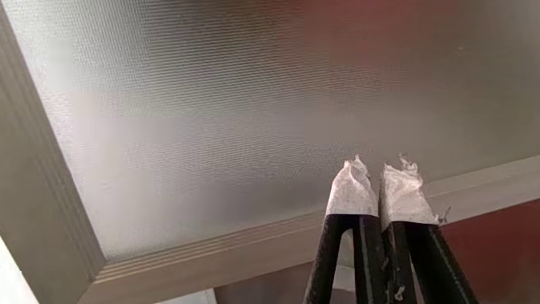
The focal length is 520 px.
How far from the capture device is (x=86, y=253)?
0.238m

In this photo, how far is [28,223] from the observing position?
0.219 meters

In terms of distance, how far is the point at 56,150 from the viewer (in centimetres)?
21.3

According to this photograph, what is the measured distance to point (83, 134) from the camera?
214mm

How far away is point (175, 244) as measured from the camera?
9.92 inches

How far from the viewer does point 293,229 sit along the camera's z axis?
26.0cm

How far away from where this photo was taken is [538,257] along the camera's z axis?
0.492 m

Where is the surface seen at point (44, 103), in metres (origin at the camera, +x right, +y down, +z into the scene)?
(-0.083, -0.017, 0.207)

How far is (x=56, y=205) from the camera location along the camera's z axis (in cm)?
22.0

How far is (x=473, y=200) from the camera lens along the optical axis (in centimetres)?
28.5

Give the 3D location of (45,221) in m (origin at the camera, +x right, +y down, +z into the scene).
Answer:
(-0.091, 0.029, 0.221)

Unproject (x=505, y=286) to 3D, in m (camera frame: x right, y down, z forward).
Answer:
(0.253, 0.144, 0.524)

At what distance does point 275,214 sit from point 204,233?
0.036 meters
